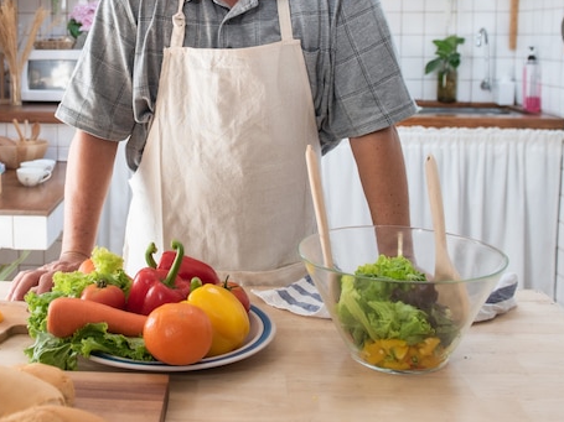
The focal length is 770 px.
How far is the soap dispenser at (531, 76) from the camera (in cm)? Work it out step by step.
Edges: (532, 46), (531, 113)
Actual span ≈ 31.9 cm
Span in the image = √((532 − 531)² + (113 − 46)²) = 67 px
Depth = focal length × actual span ÷ span in the image = 770 × 31.9 ÷ 67 = 366.6 cm
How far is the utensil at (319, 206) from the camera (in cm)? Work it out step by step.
Edges: (310, 145), (327, 268)
Actual span ≈ 15.7 cm
Span in the image = √((327 − 310)² + (268 − 145)²) = 124 px
Depth = focal length × actual span ÷ span in the image = 770 × 15.7 ÷ 124 = 97.5 cm
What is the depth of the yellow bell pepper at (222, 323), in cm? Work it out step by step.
Edges: (205, 284), (231, 352)
Actual span ≈ 9.1 cm
Span in the image = √((231 − 205)² + (352 − 284)²) = 73 px
Depth = focal length × actual span ÷ span in the image = 770 × 9.1 ÷ 73 = 96.0 cm
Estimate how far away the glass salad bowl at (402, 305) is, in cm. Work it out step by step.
Edges: (303, 263), (507, 263)
Actual span ≈ 24.8 cm
Span in the image = 507 − 303 = 204 px
Depth = focal length × actual span ÷ span in the image = 770 × 24.8 ÷ 204 = 93.6 cm
